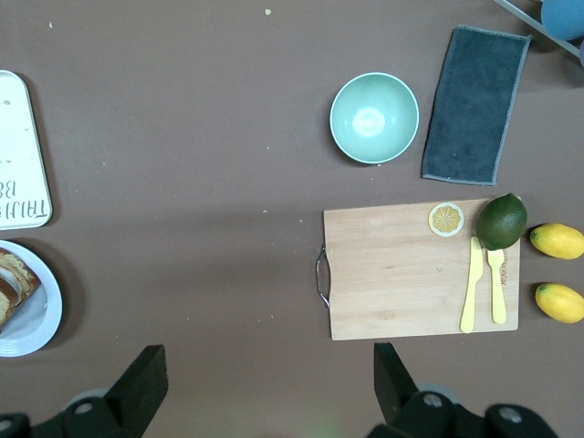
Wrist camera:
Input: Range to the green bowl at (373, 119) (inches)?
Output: 22.6
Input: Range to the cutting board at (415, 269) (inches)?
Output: 24.0
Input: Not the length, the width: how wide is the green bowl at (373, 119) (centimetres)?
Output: 13.4
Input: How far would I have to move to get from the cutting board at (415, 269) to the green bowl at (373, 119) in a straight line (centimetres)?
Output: 26.4
